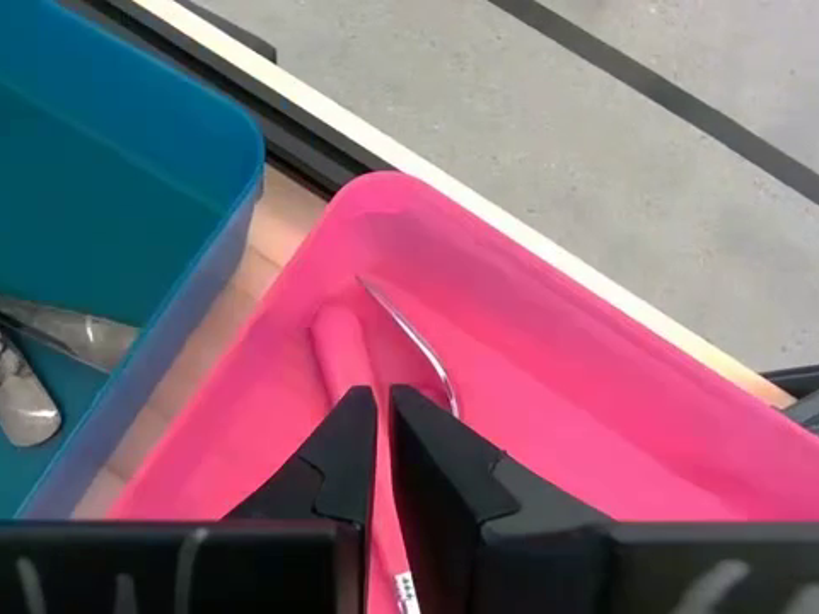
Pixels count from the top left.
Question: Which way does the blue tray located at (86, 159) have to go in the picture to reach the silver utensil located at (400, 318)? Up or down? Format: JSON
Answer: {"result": "down"}

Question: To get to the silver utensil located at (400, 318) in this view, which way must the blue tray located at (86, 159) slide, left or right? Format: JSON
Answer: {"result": "right"}

